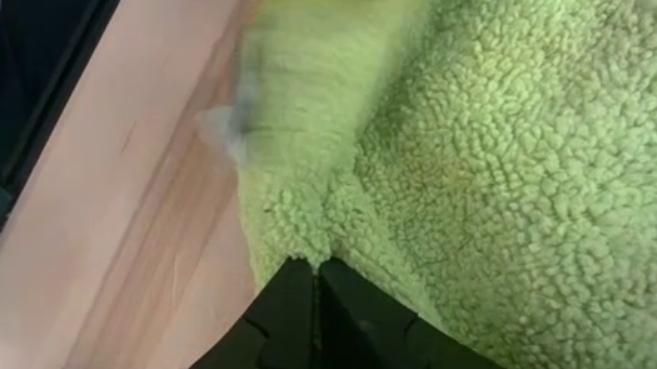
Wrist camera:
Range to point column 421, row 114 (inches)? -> About 4.5 in from the camera.
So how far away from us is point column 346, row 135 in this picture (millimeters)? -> I'd estimate 120 mm.
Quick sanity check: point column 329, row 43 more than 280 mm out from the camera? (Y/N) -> N
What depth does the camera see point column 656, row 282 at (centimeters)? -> It's 9.2 cm away.
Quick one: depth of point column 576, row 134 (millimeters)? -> I'd say 102 mm.
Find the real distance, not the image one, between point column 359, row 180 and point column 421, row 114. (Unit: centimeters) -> It comes to 2.1 cm.
